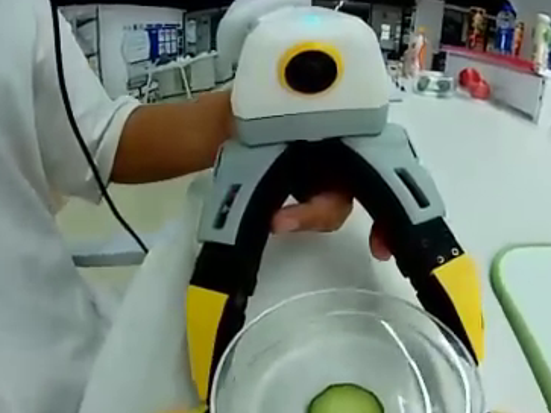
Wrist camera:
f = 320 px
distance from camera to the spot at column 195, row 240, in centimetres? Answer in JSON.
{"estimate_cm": 24.6}
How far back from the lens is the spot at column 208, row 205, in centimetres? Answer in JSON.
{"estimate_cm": 15.7}
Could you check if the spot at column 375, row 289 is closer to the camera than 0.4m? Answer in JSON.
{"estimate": true}
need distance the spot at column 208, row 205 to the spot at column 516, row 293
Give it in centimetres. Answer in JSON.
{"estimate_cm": 18.9}
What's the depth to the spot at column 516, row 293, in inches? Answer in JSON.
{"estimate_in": 6.0}
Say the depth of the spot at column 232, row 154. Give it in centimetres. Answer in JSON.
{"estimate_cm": 17.2}
